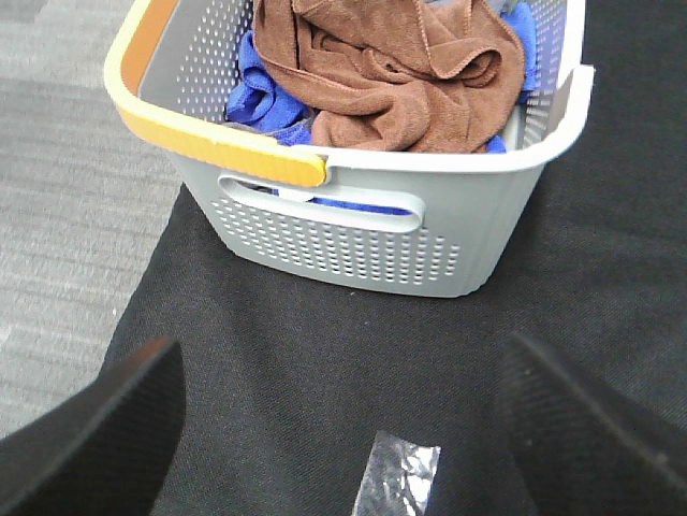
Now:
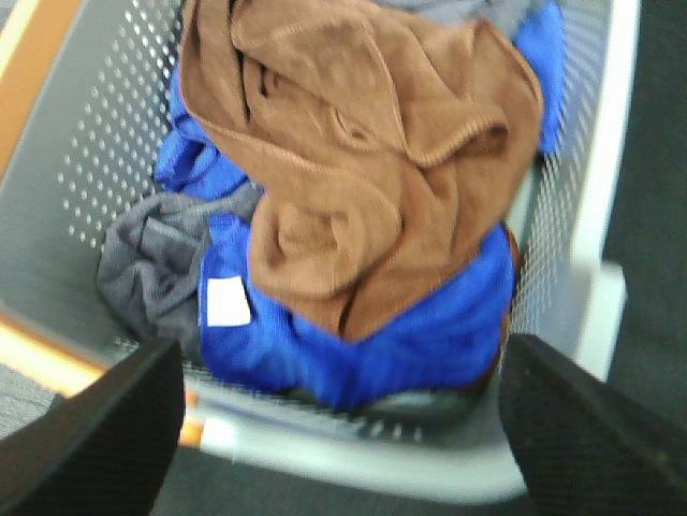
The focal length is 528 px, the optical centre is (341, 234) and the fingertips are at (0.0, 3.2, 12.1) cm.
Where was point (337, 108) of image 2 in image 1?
[375, 46]
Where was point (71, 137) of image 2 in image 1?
[180, 63]
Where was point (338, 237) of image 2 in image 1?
[381, 129]
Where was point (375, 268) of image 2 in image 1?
[411, 146]
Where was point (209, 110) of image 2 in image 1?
[272, 61]
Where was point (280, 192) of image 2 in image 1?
[332, 108]
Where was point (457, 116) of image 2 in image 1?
[466, 47]
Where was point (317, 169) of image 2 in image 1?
[360, 91]
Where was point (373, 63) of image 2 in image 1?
[405, 6]
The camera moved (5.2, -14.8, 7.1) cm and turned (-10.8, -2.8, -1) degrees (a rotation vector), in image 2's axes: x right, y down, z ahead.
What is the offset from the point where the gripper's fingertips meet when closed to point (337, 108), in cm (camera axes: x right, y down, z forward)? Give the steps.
In image 1: (375, 46)
Lens distortion: small
Corrected for the turn = (375, 46) rotated by (10.8, 2.8, 1) degrees = (410, -76)
Shift in y = -76 - 108 = -184 px
Pixels from centre = -76 - 234 = -310 px
Depth = (focal length · move down - pixels from centre · move ahead) / shift = (528 · (-14.8) - (-310) · 7.1) / (-184) = (-7814.4 - (-2201)) / (-184) = -5613.4 / (-184) = 30.5 cm
Right of the camera = (x - centre x) · depth / focal length = (337 - 341) · 30.5 / 528 = -0.2 cm
Down from the camera = (y - centre y) · depth / focal length = (108 - 234) · 30.5 / 528 = -7.3 cm
Offset = (right, down, depth) - fingertips = (-0.2, -7.3, 30.5) - (0.0, 3.2, 12.1) = (-0.2, -10.5, 18.4) cm
Would the fingertips close on that exact spot? no
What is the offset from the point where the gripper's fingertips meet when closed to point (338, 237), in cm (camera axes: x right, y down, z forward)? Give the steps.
In image 1: (381, 129)
Lens distortion: small
Corrected for the turn = (381, 129) rotated by (10.8, 2.8, 1) degrees = (413, 20)
Shift in y = 20 - 237 = -217 px
Pixels from centre = 20 - 234 = -214 px
Depth = (focal length · move down - pixels from centre · move ahead) / shift = (528 · (-14.8) - (-214) · 7.1) / (-217) = (-7814.4 - (-1519.4)) / (-217) = -6295 / (-217) = 29.0 cm
Right of the camera = (x - centre x) · depth / focal length = (338 - 341) · 29.0 / 528 = -0.2 cm
Down from the camera = (y - centre y) · depth / focal length = (237 - 234) · 29.0 / 528 = 0.2 cm
Offset = (right, down, depth) - fingertips = (-0.2, 0.2, 29.0) - (0.0, 3.2, 12.1) = (-0.2, -3.0, 16.9) cm
Would the fingertips close on that exact spot? no
